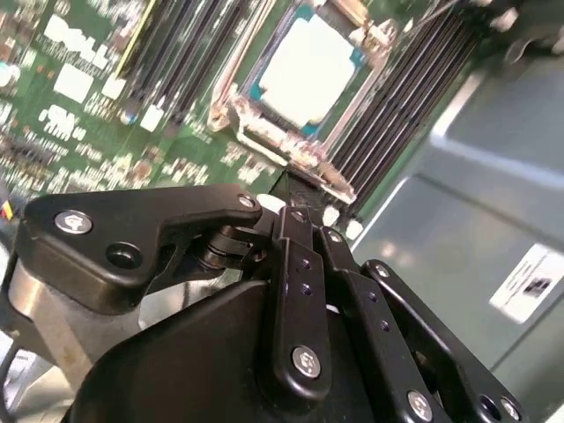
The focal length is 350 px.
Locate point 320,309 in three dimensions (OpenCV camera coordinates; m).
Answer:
(0.009, 0.023, 0.081)

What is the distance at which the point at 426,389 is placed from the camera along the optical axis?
7.2cm

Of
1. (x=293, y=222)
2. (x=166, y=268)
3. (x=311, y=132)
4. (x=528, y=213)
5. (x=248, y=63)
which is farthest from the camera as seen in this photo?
(x=311, y=132)

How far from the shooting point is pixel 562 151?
6.13 inches

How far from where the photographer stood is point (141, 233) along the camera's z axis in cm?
7.6

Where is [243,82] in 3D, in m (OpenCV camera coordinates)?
(-0.020, -0.068, 0.183)

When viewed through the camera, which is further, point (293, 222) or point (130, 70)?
point (130, 70)

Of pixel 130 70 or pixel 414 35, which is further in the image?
pixel 414 35

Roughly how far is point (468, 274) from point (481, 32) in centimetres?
14.6

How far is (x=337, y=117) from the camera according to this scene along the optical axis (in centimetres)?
20.5

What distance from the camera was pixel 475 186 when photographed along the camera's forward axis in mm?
182

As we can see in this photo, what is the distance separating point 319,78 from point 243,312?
0.482ft

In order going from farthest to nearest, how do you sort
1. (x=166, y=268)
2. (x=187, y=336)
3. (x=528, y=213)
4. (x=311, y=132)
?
(x=311, y=132) > (x=528, y=213) > (x=166, y=268) > (x=187, y=336)

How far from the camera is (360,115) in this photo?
0.688 feet

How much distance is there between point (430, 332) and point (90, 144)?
17.6 centimetres

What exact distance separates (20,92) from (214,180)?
3.96 inches

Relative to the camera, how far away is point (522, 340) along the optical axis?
5.26 inches

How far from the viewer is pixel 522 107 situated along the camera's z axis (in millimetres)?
184

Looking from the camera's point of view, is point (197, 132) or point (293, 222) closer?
point (293, 222)

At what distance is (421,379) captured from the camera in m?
0.07

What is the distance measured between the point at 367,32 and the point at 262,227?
138mm

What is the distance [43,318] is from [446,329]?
0.339 feet

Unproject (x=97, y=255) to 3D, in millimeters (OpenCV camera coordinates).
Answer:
(-34, 8, 65)
